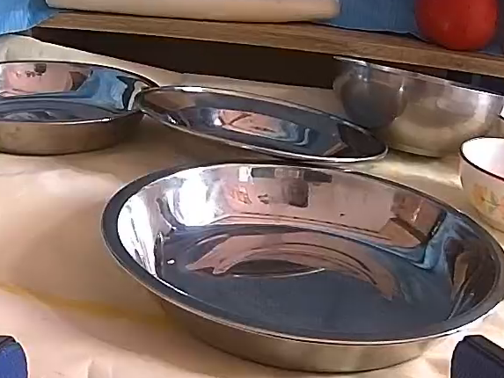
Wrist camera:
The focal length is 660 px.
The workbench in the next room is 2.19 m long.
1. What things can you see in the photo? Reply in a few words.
Shiny metal dishes, a patterned white bowl, a round red object, a wooden shelf and gripper tips.
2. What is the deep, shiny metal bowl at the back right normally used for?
It is normally used for holding, mixing or serving food.
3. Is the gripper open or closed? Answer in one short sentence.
The gripper is open, with its two tips far apart.
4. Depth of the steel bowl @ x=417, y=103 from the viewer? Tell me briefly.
Depth: 416 mm.
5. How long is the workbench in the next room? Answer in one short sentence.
The workbench in the next room is 2.19 m long.
